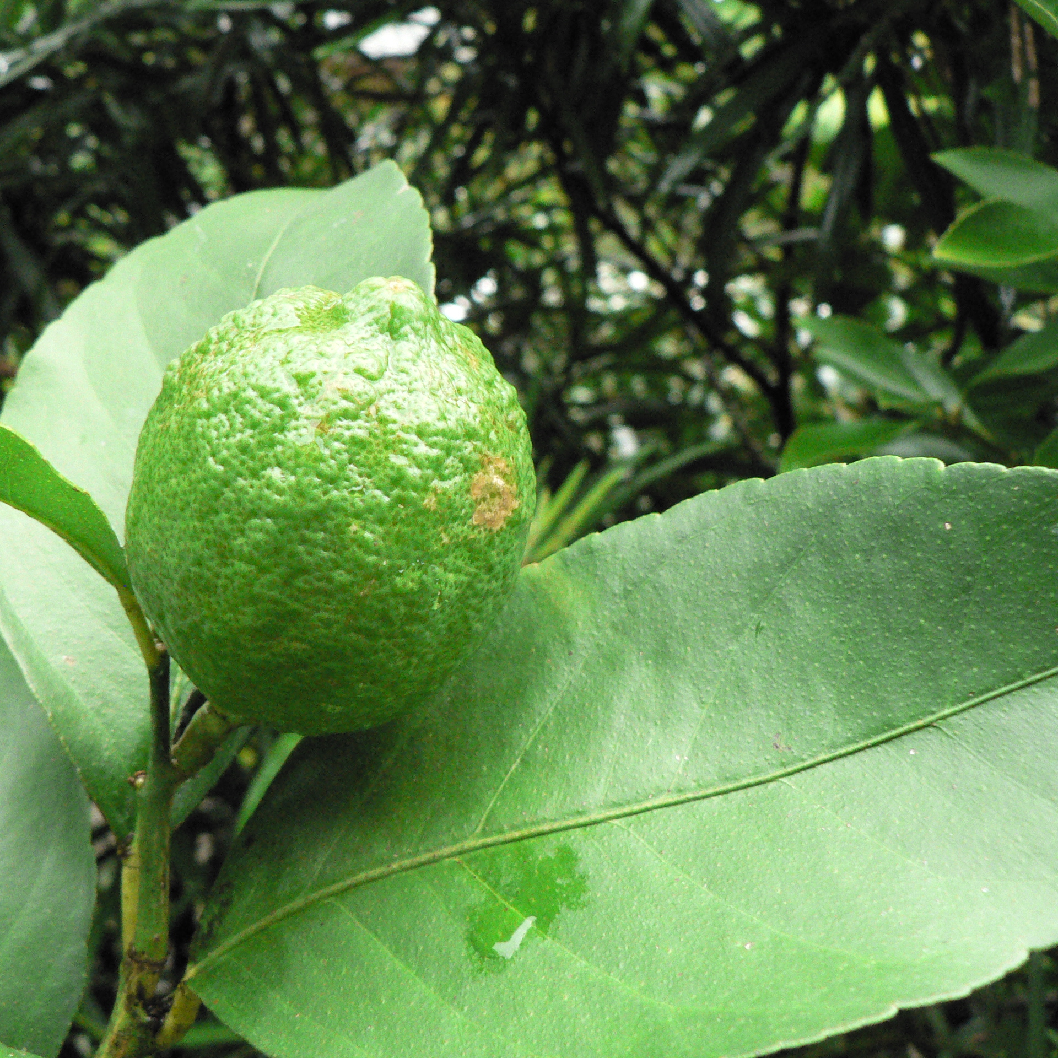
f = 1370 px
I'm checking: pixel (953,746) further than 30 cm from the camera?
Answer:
no
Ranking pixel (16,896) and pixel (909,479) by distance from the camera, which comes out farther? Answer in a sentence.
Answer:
I think pixel (16,896).
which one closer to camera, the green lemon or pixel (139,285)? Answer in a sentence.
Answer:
I'd say the green lemon.
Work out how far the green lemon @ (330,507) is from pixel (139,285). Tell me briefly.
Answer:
9.8 cm or so.
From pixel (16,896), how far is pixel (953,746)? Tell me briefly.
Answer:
Best guess: 14.5 cm.
